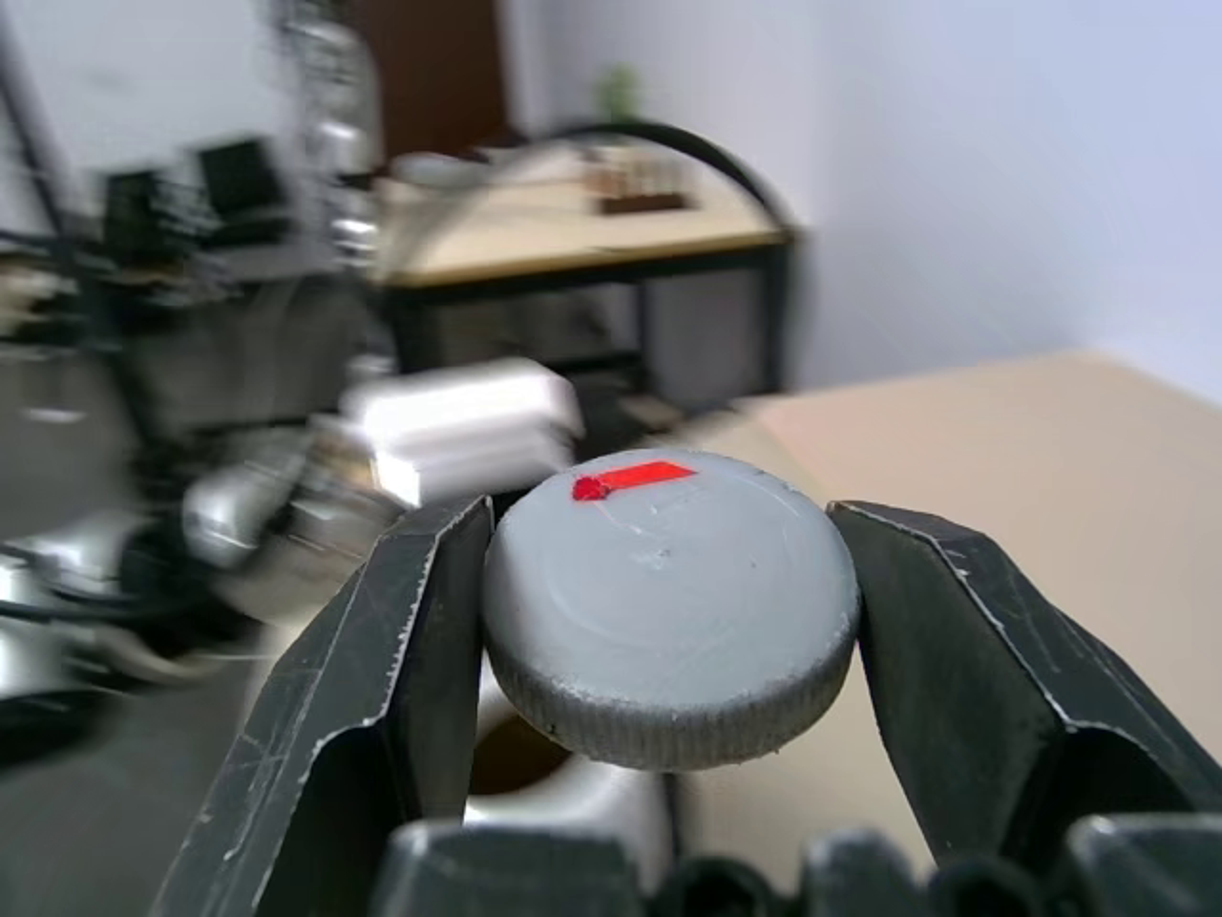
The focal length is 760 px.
**Question:** I need the width of the lid. Give it in centimeters. No need to be exact. Number only.
**Answer:** 4

**Question:** How far off is the lid from whoever took this picture? Give it in centimeters. No need to be exact. Number only.
**Answer:** 9

